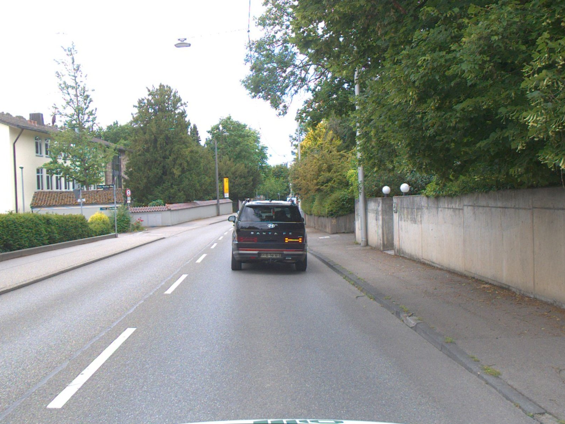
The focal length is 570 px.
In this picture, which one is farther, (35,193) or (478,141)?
(35,193)

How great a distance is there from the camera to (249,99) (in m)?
24.4

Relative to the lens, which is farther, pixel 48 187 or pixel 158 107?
pixel 158 107

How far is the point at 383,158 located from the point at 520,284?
2.98 m

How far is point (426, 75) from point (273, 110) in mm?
19789

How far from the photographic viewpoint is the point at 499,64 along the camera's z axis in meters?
6.33

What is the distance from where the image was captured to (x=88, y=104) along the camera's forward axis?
49767mm

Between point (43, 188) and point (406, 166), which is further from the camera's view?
point (43, 188)

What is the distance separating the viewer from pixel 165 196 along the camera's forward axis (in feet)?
191

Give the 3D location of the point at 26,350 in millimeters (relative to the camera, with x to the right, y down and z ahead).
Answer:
(-2937, 1517, 6484)

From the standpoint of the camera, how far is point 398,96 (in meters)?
7.49

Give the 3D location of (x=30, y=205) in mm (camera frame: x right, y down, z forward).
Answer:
(-21406, -566, 47960)

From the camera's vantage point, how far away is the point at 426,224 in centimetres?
1349

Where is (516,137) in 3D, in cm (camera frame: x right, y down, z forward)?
(245, -74, 604)

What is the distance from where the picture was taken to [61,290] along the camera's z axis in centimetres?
1238

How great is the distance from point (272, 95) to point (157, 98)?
132 ft

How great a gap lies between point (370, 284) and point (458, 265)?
184cm

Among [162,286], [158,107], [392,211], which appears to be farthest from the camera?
[158,107]

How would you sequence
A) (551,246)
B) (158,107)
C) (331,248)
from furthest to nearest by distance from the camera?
(158,107) > (331,248) > (551,246)

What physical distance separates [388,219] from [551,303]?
970 cm

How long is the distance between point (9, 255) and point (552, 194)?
18.3 meters

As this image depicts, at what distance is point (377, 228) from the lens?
18.6m

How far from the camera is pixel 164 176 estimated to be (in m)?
60.8
